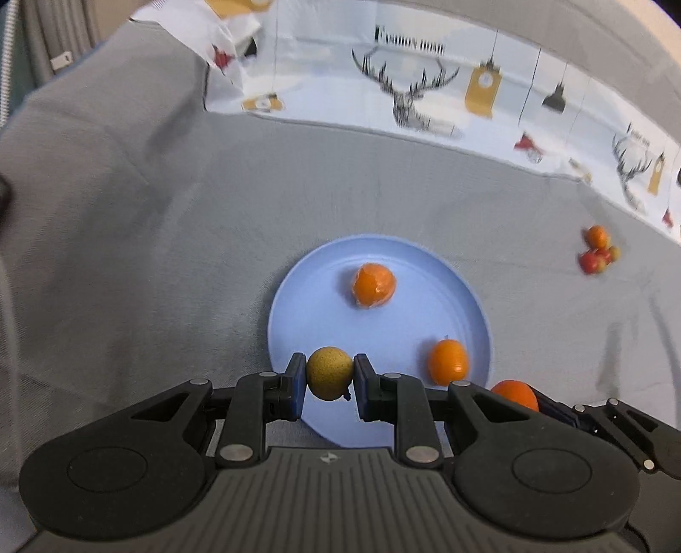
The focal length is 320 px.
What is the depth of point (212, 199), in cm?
31.8
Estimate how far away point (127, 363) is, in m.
0.22
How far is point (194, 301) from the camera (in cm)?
26.0
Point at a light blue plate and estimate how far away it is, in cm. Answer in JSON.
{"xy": [315, 312], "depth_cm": 26.6}
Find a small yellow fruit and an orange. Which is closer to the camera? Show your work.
Small yellow fruit: pixel (330, 365), depth ≈ 12.8 cm
Orange: pixel (374, 285), depth ≈ 25.7 cm
Compare the depths: 12.8 < 25.7
Answer: small yellow fruit
